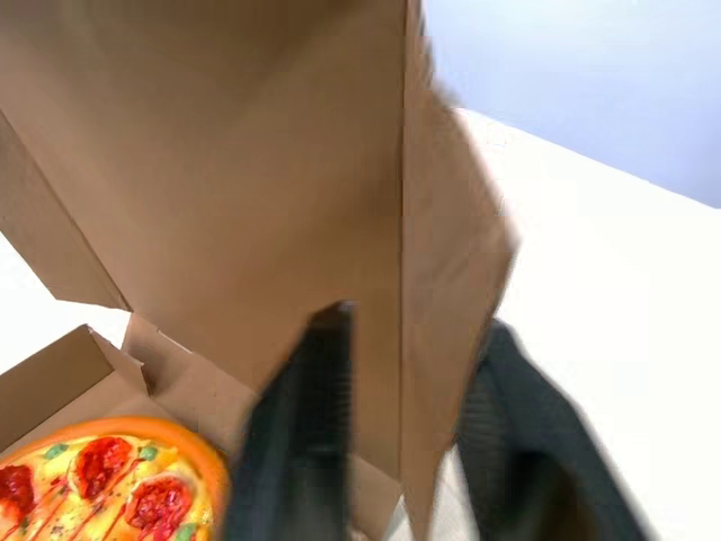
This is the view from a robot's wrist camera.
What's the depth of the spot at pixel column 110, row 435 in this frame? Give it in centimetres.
23.7 cm.
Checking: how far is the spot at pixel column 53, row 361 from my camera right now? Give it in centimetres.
26.4 cm.
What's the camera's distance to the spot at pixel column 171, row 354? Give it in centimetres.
29.3 cm.
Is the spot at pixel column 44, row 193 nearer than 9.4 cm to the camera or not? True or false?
False.
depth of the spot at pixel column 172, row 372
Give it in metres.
0.282 m.
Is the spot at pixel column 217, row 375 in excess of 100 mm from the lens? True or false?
True.
